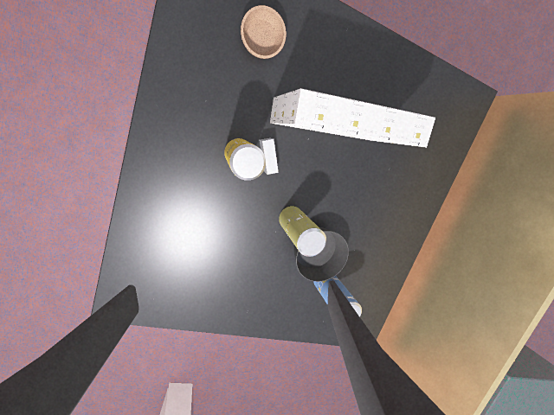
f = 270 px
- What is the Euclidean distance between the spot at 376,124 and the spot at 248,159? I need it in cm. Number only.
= 19.4
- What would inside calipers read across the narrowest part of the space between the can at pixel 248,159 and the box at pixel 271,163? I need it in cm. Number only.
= 1.7
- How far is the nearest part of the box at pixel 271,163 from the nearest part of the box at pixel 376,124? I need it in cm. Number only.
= 2.7
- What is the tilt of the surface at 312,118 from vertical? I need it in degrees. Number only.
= 90
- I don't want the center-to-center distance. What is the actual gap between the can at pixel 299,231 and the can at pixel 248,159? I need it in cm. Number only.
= 12.2
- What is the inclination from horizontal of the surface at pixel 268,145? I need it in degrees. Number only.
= 1
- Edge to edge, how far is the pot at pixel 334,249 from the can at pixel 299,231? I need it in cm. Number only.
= 0.9
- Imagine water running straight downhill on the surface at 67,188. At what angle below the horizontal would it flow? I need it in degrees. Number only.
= 0
